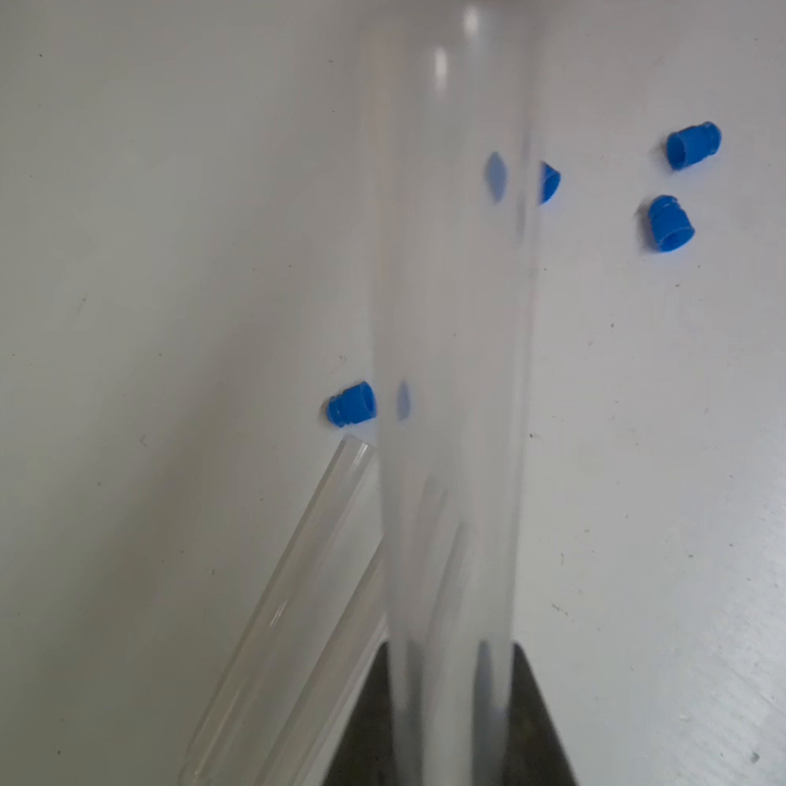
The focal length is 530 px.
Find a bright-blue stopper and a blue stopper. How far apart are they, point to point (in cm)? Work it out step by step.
Bright-blue stopper: pixel (351, 408), depth ≈ 23.7 cm
Blue stopper: pixel (690, 144), depth ≈ 23.8 cm
Gap across the image ≈ 19.0 cm
Depth gap = 23.8 − 23.7 = 0.1 cm
Distance = √(gap across the image² + depth gap²) = √(19.0² + 0.1²) = 19.0 cm
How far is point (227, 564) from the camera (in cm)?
23.8
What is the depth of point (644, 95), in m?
0.259
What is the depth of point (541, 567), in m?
0.216
